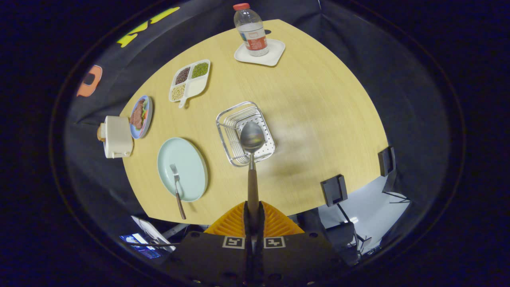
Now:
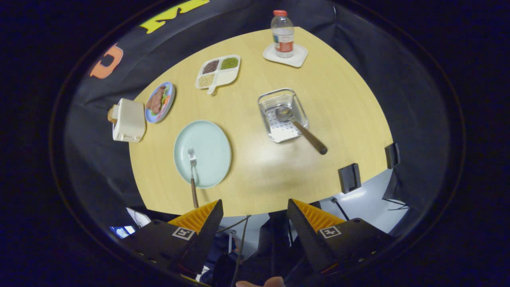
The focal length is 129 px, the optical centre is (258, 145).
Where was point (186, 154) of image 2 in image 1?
[169, 170]
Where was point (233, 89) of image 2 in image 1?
[204, 99]
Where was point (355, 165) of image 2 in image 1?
[340, 177]
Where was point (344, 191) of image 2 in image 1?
[328, 204]
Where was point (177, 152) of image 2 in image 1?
[161, 168]
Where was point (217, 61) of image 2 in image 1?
[188, 69]
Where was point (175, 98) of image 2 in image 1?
[154, 111]
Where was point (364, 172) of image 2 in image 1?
[351, 183]
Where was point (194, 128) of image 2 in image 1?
[172, 144]
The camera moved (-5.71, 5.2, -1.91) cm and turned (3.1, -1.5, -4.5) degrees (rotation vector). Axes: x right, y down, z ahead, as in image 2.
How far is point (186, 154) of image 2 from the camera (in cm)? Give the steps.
Match in image 1: (169, 170)
Lens distortion: too large to triangulate
Estimated depth ≈ 34.7 cm
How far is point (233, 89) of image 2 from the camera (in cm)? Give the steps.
Match in image 1: (204, 99)
Lens distortion: too large to triangulate
Estimated depth ≈ 34.8 cm
